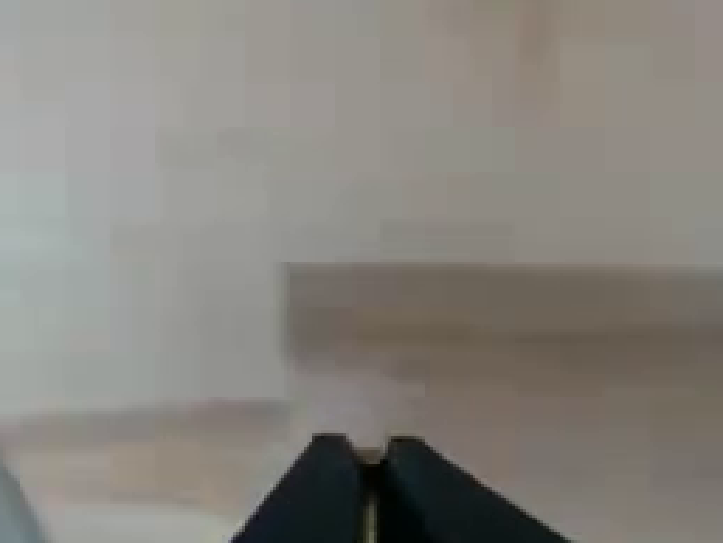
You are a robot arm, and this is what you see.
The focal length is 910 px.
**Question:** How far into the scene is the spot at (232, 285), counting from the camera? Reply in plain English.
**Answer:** 151 millimetres.

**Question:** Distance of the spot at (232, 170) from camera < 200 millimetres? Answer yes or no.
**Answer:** yes

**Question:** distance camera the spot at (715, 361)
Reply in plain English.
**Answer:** 141 millimetres from the camera.

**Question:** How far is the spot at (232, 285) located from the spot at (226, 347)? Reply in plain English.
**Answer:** Approximately 11 millimetres.

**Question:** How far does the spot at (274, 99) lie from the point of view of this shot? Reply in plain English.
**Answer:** It's about 147 millimetres away.

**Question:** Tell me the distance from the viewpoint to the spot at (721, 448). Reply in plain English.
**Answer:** Around 142 millimetres.

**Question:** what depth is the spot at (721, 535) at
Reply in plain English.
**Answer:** Estimated at 143 millimetres.

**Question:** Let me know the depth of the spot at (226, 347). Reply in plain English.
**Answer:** 152 millimetres or so.

